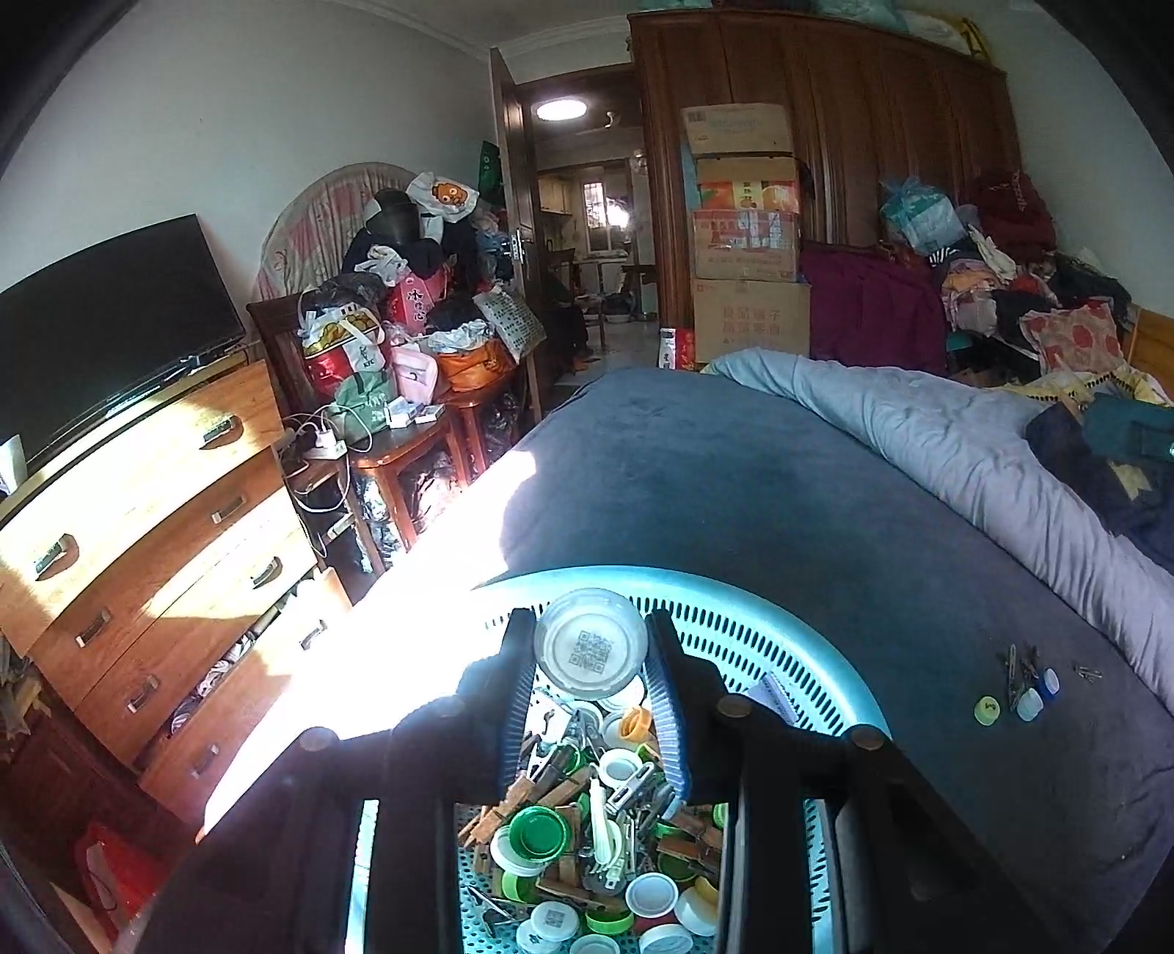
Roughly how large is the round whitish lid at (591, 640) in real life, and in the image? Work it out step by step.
Actual span ≈ 2.8 cm
Edges: (562, 690), (619, 595)
Span in pixels = √((619 − 562)² + (690 − 595)²) = 111 px
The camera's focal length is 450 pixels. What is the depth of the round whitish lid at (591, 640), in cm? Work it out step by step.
Distance from the camera = focal length × actual span ÷ span in pixels = 450 × 2.8 ÷ 111 = 11.4 cm
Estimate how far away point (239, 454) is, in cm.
72.3
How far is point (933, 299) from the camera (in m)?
1.165
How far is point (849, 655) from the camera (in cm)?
39.0
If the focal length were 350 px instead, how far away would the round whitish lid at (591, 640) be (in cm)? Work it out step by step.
Distance from the camera = focal length × actual span ÷ span in pixels = 350 × 2.8 ÷ 111 = 8.8 cm
